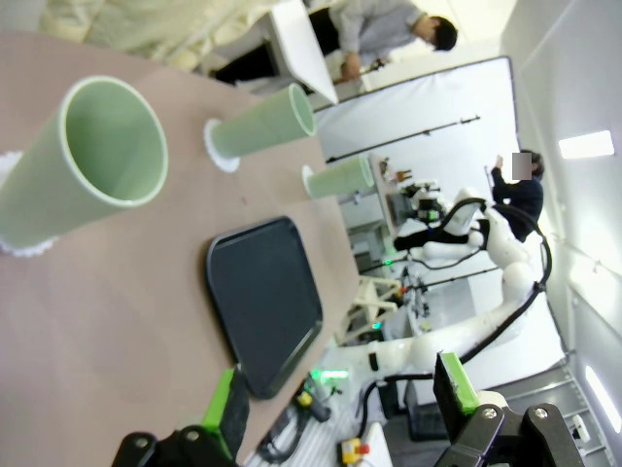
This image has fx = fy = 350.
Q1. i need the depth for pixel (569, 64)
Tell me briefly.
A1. The photo places pixel (569, 64) at a depth of 205 cm.

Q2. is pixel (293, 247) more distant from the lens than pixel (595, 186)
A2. no

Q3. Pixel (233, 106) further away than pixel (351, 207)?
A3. no

